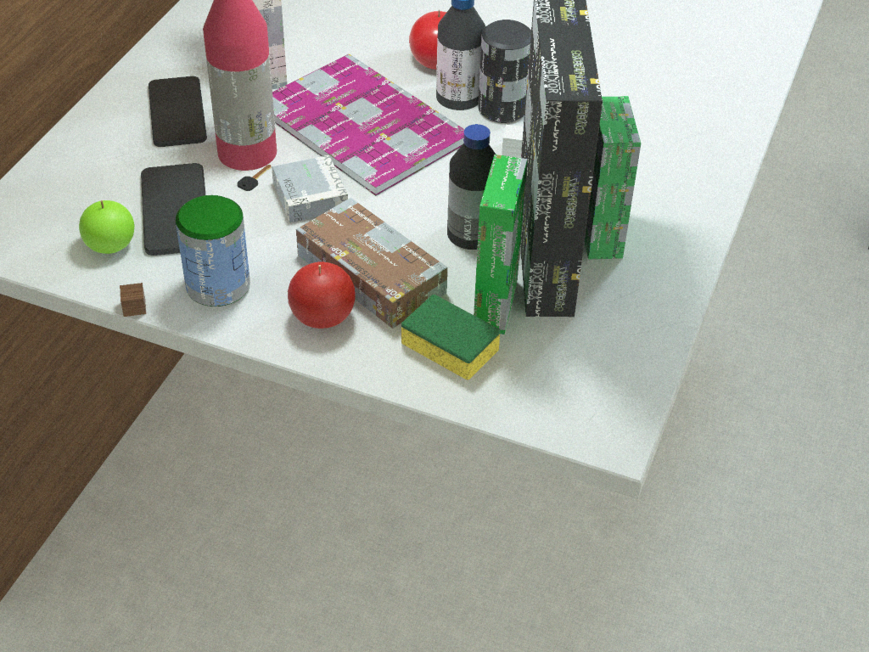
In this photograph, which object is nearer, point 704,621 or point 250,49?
point 250,49

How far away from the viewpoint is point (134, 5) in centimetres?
207.3

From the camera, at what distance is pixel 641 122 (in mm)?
1813

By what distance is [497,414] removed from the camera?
1447 mm

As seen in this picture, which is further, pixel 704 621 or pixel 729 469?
pixel 729 469

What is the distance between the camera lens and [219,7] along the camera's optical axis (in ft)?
5.187

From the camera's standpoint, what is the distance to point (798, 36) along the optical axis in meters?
1.964

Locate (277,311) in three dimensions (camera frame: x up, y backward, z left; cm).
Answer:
(1.6, -154.9, 17.9)

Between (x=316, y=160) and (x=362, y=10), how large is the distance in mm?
388

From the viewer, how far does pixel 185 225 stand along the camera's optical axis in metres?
1.484

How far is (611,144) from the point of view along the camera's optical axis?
59.01 inches

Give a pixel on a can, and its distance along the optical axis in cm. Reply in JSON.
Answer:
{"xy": [213, 250], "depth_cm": 148.7}

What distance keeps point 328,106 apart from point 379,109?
68 millimetres

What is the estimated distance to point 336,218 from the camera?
1600 mm

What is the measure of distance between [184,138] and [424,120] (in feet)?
1.024

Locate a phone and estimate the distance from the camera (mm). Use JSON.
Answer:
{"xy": [176, 111], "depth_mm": 1797}

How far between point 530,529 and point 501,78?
88.2cm

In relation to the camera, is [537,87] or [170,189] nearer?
[537,87]

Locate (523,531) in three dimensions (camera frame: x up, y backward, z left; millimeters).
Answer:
(-350, -2323, -151)
